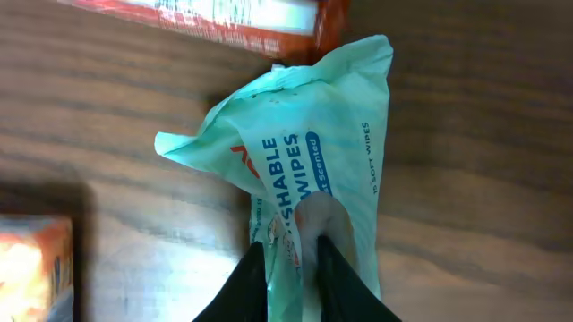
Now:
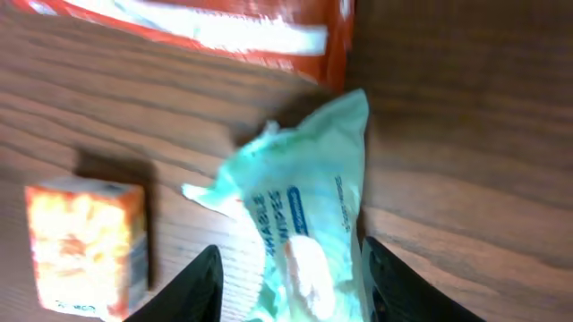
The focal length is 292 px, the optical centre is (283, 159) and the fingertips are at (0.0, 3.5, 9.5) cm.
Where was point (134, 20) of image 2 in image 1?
out of view
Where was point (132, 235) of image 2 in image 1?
[52, 291]
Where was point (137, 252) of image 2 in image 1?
[58, 318]
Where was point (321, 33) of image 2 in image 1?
[311, 8]
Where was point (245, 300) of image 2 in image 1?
out of view
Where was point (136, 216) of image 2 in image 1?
[59, 262]
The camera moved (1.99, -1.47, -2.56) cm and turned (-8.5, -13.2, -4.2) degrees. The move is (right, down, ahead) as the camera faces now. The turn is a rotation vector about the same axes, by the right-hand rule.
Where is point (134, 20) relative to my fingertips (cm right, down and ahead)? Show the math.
Match in image 1: out of view, so can't triangulate
Depth ≈ 11.8 cm
Right of the camera = (x - centre x) · depth / focal length = (134 - 283) · 11.8 / 292 = -6.0 cm
Down from the camera = (y - centre y) · depth / focal length = (20 - 159) · 11.8 / 292 = -5.6 cm
Offset = (right, down, depth) - fingertips = (-6.0, -5.6, 11.8) - (0.0, 3.5, 9.5) = (-6.0, -9.1, 2.3) cm
If I closed now, would that point be between the fingertips? no
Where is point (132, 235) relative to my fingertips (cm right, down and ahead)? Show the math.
Match in image 1: (52, 291)
Lens distortion: small
Corrected for the turn = (52, 291) rotated by (8.5, 13.2, 4.2) degrees = (148, 216)
Parallax in y = 216 - 235 = -19 px
Pixels from centre = 216 - 159 = 57 px
Depth = (focal length · move down - pixels from centre · move ahead) / parallax = (292 · (-1.47) - 57 · (-2.56)) / (-19) = (-429.24 - (-145.92)) / (-19) = -283.32 / (-19) = 14.9 cm
Right of the camera = (x - centre x) · depth / focal length = (132 - 283) · 14.9 / 292 = -7.7 cm
Down from the camera = (y - centre y) · depth / focal length = (235 - 159) · 14.9 / 292 = 3.9 cm
Offset = (right, down, depth) - fingertips = (-7.7, 3.9, 14.9) - (0.0, 3.5, 9.5) = (-7.7, 0.4, 5.4) cm
If I closed now, would that point be between the fingertips? no
